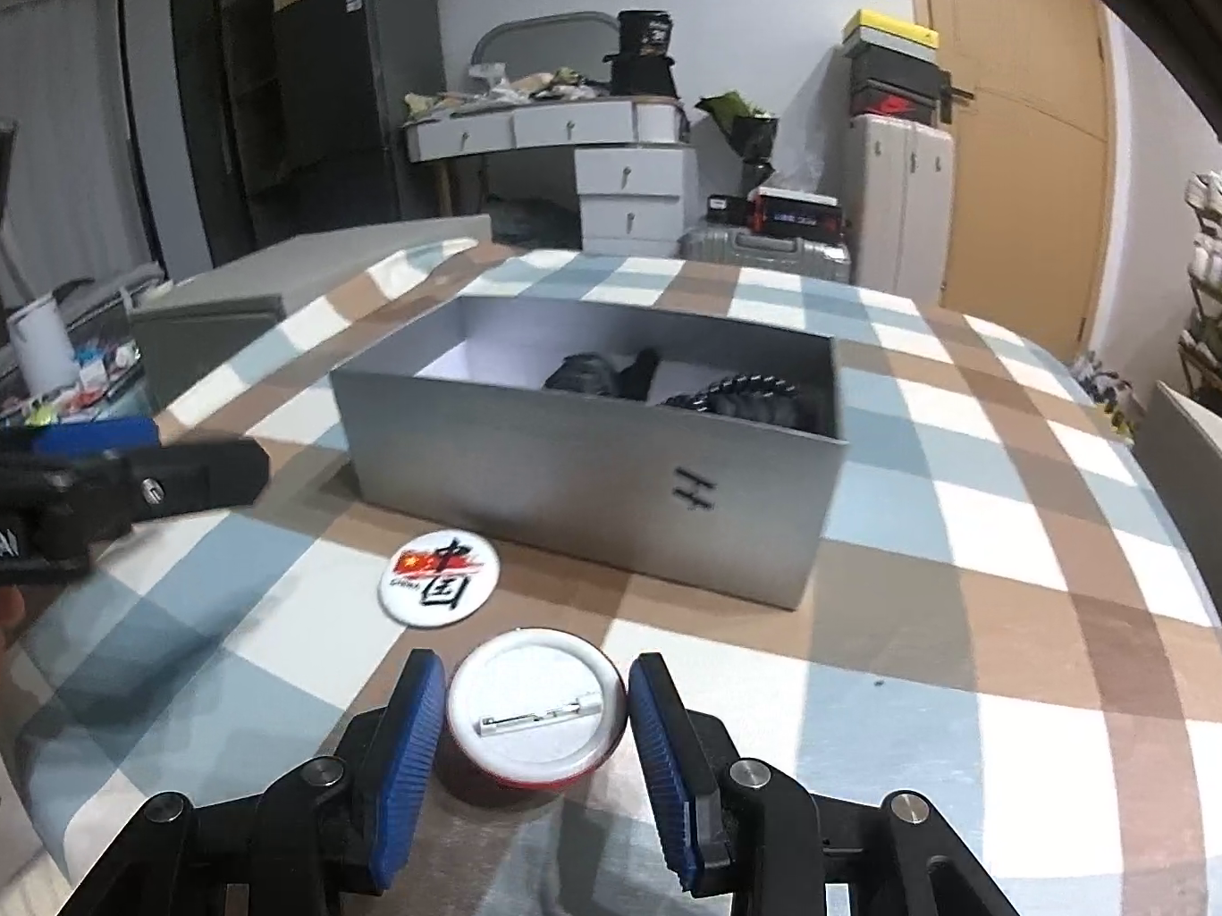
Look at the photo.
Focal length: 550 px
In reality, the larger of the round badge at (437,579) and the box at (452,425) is the box.
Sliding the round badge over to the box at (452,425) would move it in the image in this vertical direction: up.
